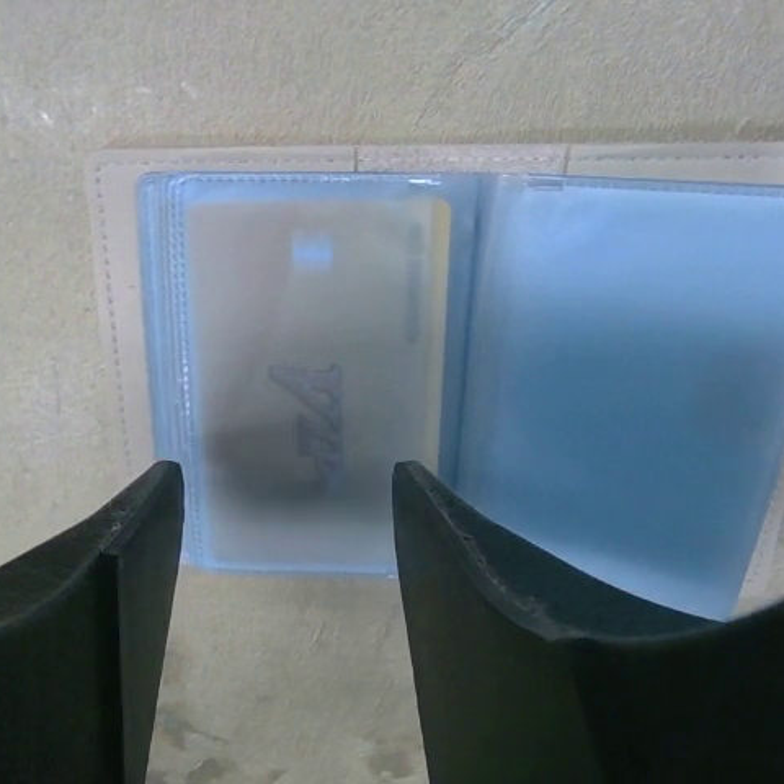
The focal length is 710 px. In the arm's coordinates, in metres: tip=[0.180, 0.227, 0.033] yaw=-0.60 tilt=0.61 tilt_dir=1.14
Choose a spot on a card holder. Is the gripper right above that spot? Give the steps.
Card holder: pixel (479, 360)
Where the gripper would land: (297, 442)
Error right in the image ≈ 0.041 m
Error up in the image ≈ 0.021 m
Image right, in the arm's axes = (cos(yaw), sin(yaw)) = (cos(-0.60), sin(-0.60)) = (0.825, -0.565)
Image up, in the arm's axes = (-sin(yaw), cos(yaw)) = (0.565, 0.825)
Move = error right × image right + error up × image up = 0.041 × (0.825, -0.565) + 0.021 × (0.565, 0.825) = (0.046, -0.006) m
Target = tip + move = (0.180, 0.227) + (0.046, -0.006) = (0.226, 0.221) m
Length of the move = √(0.046² + (-0.006)²) = 0.046 m
Lined up (within 0.02 m)? 0.046 ≥ 0.02, so no
